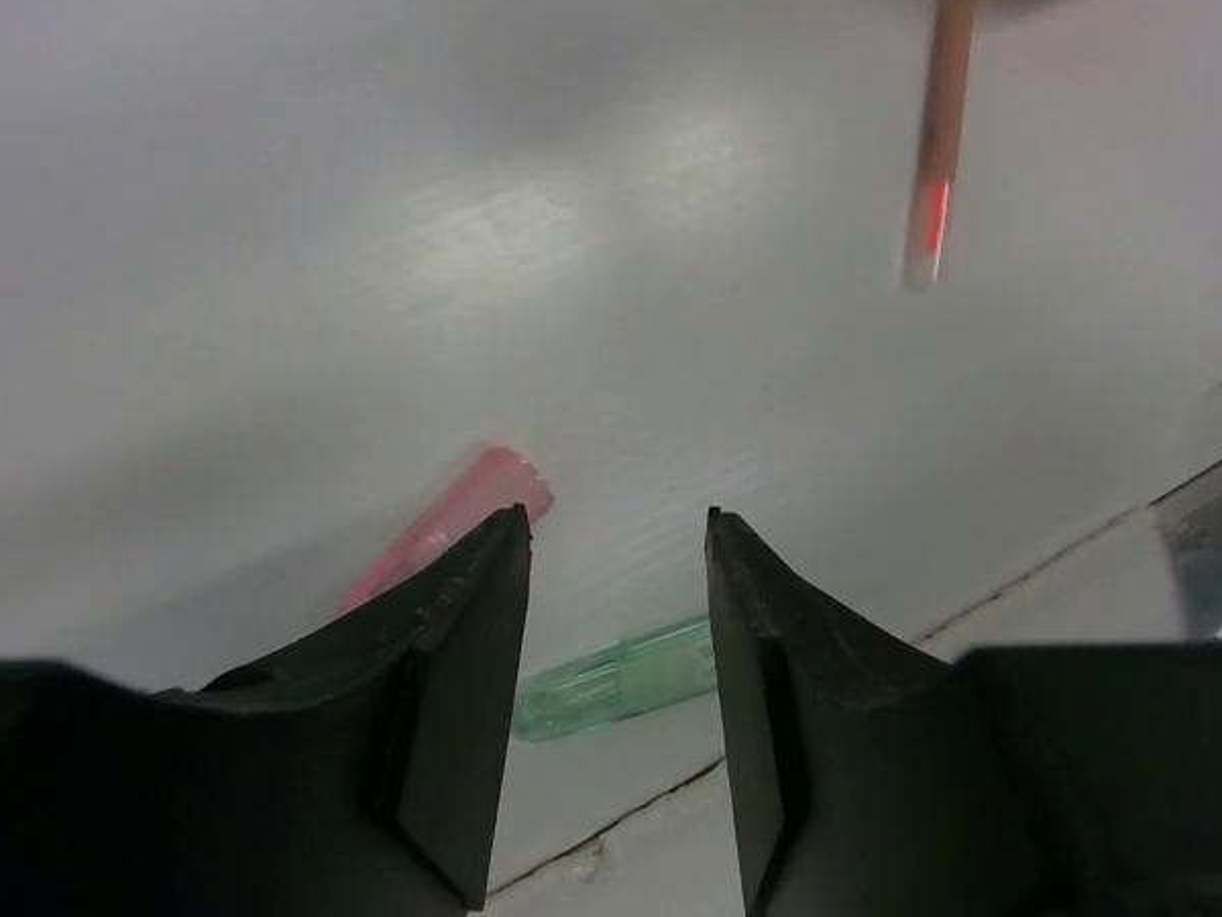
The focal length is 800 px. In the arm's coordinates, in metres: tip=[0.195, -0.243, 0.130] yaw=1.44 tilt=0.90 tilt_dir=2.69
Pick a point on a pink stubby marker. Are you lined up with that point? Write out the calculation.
Pink stubby marker: at (502, 479)
Going straight down, the gripper lands at: (497, 478)
Offset right in the image ≈ 0.001 m
Offset up in the image ≈ -0.001 m
Image right, in the arm's axes = (cos(yaw), sin(yaw)) = (cos(1.44), sin(1.44)) = (0.130, 0.991)
Image up, in the arm's axes = (-sin(yaw), cos(yaw)) = (-0.991, 0.130)
Move = offset right × image right + offset up × image up = 0.001 × (0.130, 0.991) + (-0.001) × (-0.991, 0.130) = (0.001, 0.001) m
Target = tip + move = (0.195, -0.243) + (0.001, 0.001) = (0.196, -0.242) m
Distance to move = √(0.001² + 0.001²) = 0.001 m
Lined up (within 0.02 m)? 0.001 < 0.02, so yes
